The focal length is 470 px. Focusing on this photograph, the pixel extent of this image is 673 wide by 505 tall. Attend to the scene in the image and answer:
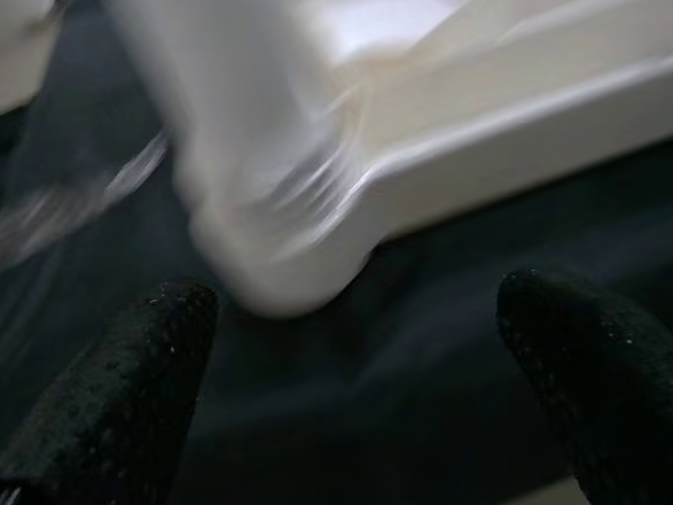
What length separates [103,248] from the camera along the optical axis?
23.7 centimetres

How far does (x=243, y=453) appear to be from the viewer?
0.153m

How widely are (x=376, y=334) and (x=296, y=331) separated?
1.20 inches

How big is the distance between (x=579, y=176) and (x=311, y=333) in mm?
128

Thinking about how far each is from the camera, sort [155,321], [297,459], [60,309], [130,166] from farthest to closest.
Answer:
[130,166] > [60,309] > [297,459] > [155,321]

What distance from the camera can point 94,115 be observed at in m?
0.342

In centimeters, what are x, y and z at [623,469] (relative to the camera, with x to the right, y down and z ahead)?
(4.1, 3.1, 6.6)

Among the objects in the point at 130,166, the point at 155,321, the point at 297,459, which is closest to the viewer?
the point at 155,321

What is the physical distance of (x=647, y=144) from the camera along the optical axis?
19.2 cm

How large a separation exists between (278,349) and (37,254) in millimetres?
165

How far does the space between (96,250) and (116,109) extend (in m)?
0.151

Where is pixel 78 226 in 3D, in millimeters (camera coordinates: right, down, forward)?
(-144, -14, 254)

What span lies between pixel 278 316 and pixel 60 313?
11.3 cm

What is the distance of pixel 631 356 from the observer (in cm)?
6.6

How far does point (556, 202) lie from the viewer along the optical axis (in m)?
0.187

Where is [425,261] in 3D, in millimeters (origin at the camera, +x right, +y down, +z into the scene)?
(35, 4, 182)

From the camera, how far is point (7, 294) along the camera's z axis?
0.760 feet

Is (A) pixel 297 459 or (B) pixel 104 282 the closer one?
(A) pixel 297 459

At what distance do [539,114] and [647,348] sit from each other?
127 mm

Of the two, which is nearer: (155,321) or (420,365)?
(155,321)

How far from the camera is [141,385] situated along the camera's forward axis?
65 millimetres

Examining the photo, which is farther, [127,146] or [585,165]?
[127,146]

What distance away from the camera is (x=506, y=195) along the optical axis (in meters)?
0.192
